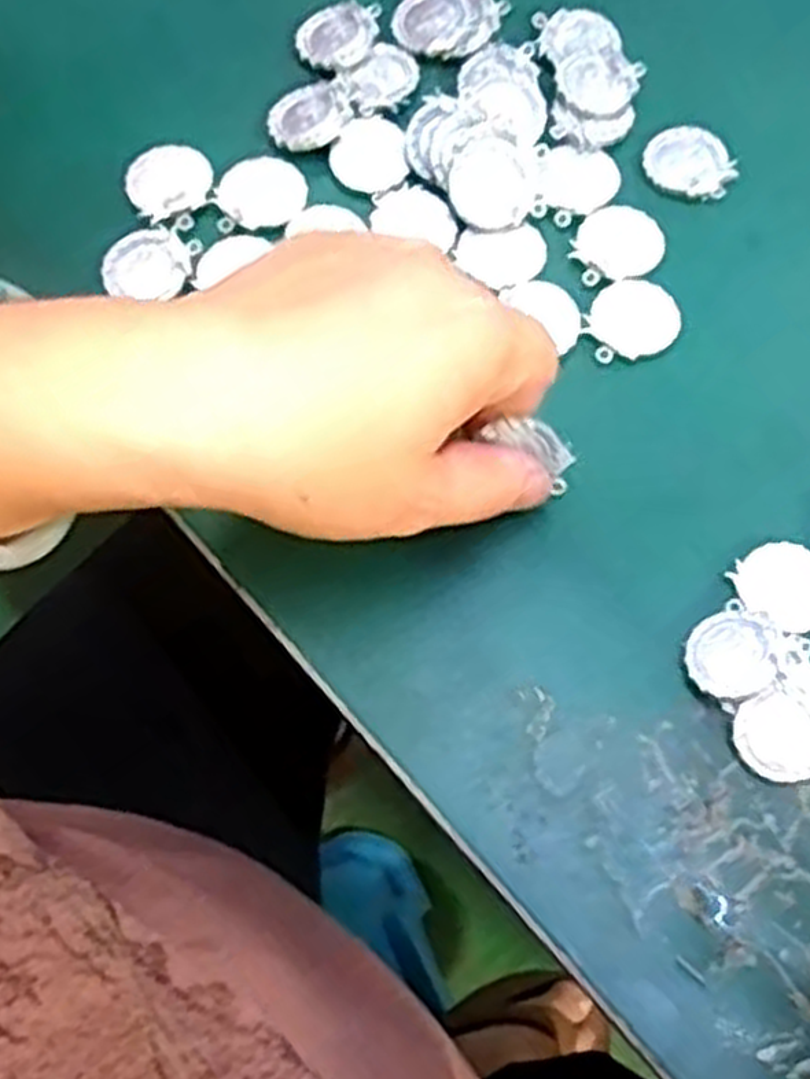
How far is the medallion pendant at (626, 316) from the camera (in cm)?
34.4
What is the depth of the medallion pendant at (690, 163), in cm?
36.4
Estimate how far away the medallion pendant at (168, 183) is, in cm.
35.3
